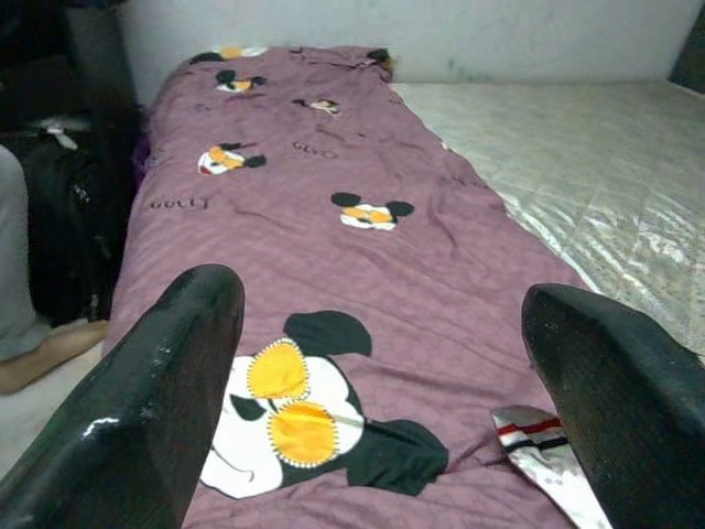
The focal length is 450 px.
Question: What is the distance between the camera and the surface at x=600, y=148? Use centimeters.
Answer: 111 centimeters.

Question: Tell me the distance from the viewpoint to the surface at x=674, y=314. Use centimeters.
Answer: 63 centimeters.

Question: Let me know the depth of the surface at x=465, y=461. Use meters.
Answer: 0.41 meters.

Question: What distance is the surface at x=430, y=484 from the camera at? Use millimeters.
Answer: 389 millimeters.

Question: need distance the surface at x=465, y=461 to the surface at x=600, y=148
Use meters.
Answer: 0.99 meters.

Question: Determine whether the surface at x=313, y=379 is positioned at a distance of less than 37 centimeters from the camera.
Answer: Nope.

